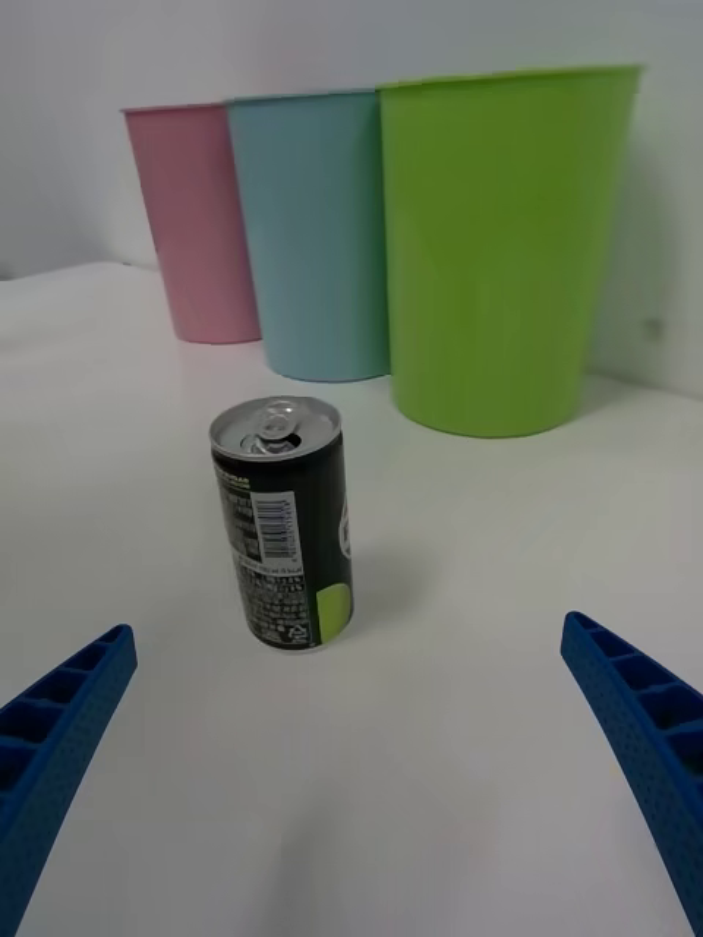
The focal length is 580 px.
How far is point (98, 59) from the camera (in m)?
0.789
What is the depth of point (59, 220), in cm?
107.7
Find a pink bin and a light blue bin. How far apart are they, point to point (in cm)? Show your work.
Pink bin: at (194, 224), depth ≈ 55.3 cm
Light blue bin: at (312, 233), depth ≈ 44.9 cm
Gap in the image plane ≈ 13.1 cm
Depth gap = 55.3 − 44.9 = 10.4 cm
Straight-line distance = √(gap in the image plane² + depth gap²) = √(13.1² + 10.4²) = 16.7 cm
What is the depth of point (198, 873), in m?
0.184
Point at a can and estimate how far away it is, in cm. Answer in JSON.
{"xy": [286, 523], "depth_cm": 22.3}
